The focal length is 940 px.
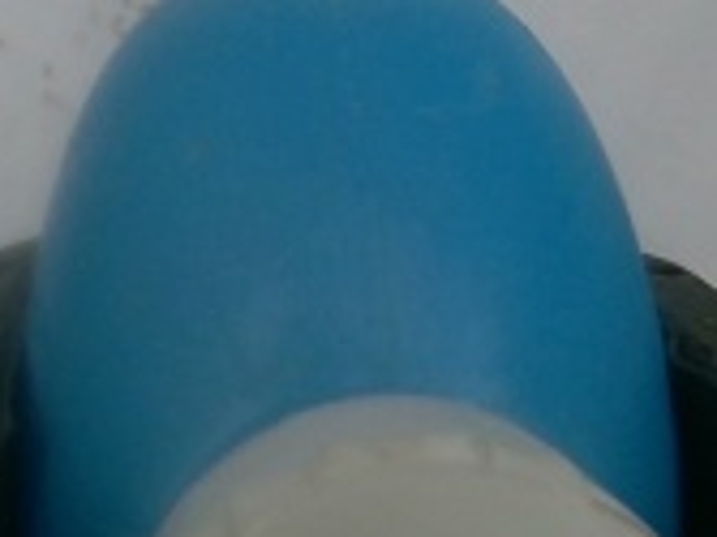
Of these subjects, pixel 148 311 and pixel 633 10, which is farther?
pixel 633 10

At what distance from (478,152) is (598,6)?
0.28 m

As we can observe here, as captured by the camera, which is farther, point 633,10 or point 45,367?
point 633,10

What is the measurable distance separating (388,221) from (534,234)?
0.01 meters

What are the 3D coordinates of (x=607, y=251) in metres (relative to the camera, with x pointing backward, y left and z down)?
(-0.092, -0.023, -0.002)

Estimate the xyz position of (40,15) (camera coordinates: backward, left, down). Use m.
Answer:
(-0.319, 0.113, -0.091)

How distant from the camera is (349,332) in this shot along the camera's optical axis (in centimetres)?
7.6

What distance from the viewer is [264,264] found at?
78 millimetres

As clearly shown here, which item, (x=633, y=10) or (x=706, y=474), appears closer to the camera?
(x=706, y=474)

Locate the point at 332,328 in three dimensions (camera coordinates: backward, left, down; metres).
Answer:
(-0.076, 0.002, 0.005)

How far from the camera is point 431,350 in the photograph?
7.6 cm

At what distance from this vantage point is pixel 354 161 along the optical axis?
0.08 metres

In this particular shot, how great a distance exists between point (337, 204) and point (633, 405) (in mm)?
32

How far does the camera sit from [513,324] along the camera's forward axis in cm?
8.0

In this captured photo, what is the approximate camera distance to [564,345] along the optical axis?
8.3 cm

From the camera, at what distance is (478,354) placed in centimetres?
7.8

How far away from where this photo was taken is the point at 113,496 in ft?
0.25

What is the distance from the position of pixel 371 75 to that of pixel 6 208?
270 millimetres

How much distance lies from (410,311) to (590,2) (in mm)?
290

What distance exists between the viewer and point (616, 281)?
9.1cm

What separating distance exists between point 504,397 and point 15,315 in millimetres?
48
